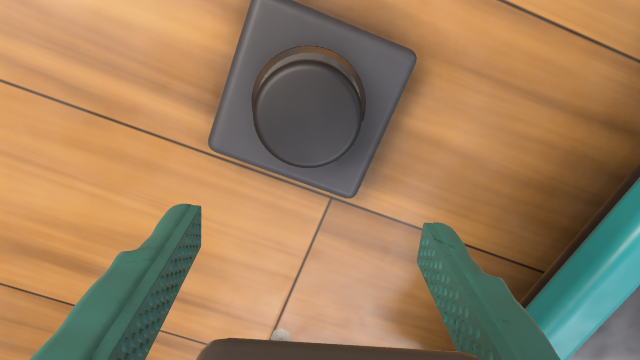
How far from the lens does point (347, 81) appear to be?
8.06 inches

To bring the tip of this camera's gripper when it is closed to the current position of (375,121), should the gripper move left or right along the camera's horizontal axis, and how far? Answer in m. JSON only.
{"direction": "right", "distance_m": 0.033}

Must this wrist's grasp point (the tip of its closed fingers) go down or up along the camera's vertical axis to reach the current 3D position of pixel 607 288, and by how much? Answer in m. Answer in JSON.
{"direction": "down", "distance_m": 0.033}

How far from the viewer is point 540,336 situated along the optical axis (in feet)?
0.347

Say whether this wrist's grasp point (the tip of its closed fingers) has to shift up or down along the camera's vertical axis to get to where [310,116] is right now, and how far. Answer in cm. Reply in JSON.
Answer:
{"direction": "up", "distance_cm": 5.0}

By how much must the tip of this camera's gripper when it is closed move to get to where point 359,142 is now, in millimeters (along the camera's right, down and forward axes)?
(25, -40, 78)

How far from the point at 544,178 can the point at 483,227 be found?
1.87 inches

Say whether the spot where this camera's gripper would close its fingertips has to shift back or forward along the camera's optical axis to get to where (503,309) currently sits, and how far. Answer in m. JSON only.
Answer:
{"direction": "back", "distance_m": 0.053}

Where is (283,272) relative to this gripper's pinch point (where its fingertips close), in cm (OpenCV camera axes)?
(-2.2, 4.2, 13.6)

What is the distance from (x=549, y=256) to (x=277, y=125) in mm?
209

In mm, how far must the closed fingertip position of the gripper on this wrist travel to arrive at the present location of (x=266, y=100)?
72

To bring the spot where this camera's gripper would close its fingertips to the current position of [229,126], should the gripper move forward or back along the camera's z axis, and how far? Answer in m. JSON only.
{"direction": "forward", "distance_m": 0.074}

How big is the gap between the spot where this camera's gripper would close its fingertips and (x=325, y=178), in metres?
0.088

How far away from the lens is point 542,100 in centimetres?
26.2

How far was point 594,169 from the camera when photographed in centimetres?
27.8

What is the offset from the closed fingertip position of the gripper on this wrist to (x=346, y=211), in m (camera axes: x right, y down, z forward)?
(0.020, 0.000, 0.120)

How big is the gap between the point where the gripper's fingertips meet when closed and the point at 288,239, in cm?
13.0

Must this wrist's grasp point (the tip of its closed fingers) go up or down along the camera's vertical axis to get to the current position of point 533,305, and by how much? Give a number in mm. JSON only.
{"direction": "down", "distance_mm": 49}

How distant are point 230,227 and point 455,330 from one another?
0.626 feet

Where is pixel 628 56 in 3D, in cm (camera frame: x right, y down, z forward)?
(17.3, -6.9, 25.3)
